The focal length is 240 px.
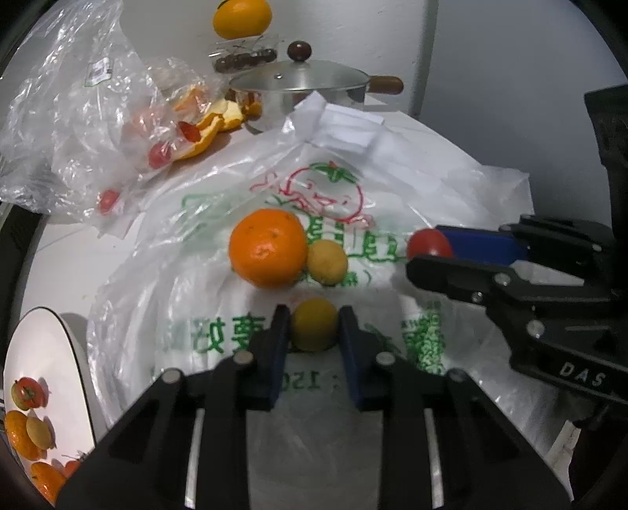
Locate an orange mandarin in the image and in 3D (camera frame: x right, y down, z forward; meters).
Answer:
(268, 246), at (-0.021, -0.003, 0.115)

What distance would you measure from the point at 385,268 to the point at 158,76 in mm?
350

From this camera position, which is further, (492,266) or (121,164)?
(121,164)

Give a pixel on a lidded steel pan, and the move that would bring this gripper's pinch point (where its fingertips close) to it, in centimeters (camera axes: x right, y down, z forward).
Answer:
[302,86], offset (-0.9, -19.5, 6.0)

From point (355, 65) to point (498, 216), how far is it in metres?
0.560

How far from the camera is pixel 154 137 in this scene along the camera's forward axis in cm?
18.2

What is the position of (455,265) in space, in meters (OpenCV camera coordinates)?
(0.062, 0.005, 0.091)

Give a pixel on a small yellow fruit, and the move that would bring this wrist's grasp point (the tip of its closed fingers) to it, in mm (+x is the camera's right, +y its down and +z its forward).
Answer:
(313,328), offset (1, 1, -22)

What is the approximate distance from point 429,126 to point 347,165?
1.423ft

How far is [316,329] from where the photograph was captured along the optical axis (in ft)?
0.358

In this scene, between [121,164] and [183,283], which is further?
[121,164]

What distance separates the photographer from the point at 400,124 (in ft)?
0.932

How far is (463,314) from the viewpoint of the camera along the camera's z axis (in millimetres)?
127

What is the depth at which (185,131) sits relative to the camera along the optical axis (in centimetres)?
20.8

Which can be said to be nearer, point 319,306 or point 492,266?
point 492,266

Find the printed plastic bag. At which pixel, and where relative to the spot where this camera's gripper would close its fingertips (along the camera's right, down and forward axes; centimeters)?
(220, 325), offset (-5.2, 0.7, -0.4)

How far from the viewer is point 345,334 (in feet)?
0.316

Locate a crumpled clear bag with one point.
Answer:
[79, 130]

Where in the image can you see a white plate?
[51,353]

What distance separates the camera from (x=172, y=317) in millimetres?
126

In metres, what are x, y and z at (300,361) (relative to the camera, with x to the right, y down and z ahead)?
(-0.006, 0.057, 0.116)

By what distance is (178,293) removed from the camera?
0.133 meters

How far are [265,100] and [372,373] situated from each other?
0.249 m
